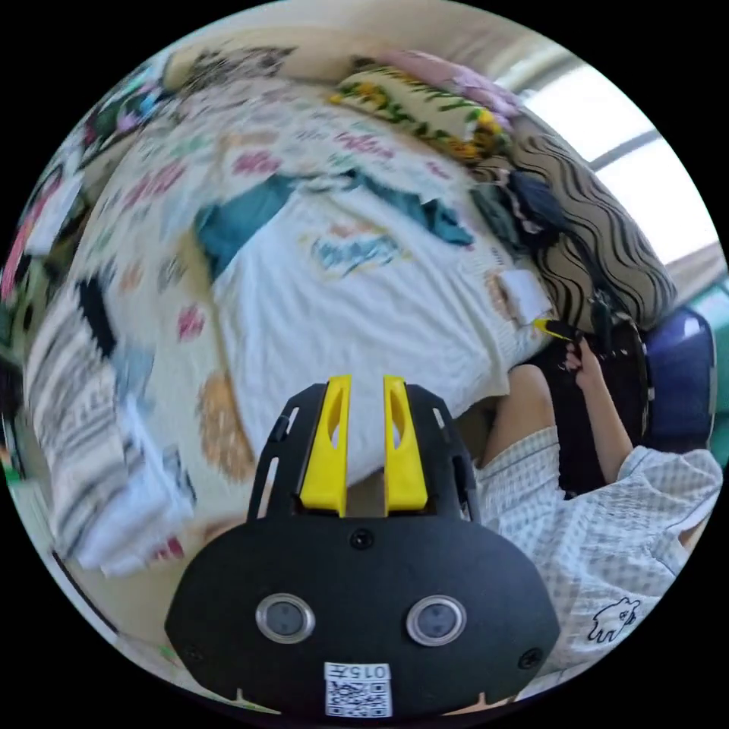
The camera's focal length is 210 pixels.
Prompt: What distance is point (x=472, y=319) from the camera at, in cm? Roughly is fine. Return JSON.
Response: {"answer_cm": 59}

Prompt: Estimate how far from the lens point (x=499, y=493) is. Give it in cm. Roughly is fine. Return JSON.
Response: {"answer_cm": 44}

Prompt: whether point (x=289, y=264) is farther from the viewer than point (x=531, y=241)
Return JSON.
Response: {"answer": false}

